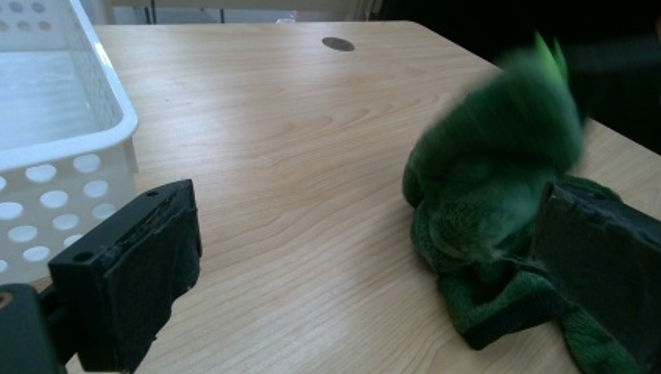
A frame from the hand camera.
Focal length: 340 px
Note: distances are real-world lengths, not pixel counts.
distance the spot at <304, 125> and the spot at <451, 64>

32.8 centimetres.

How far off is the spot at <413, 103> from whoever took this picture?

39.7 centimetres.

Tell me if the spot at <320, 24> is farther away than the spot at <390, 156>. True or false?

True.

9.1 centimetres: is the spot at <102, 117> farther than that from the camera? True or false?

True.

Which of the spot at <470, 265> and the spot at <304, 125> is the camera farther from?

The spot at <304, 125>.

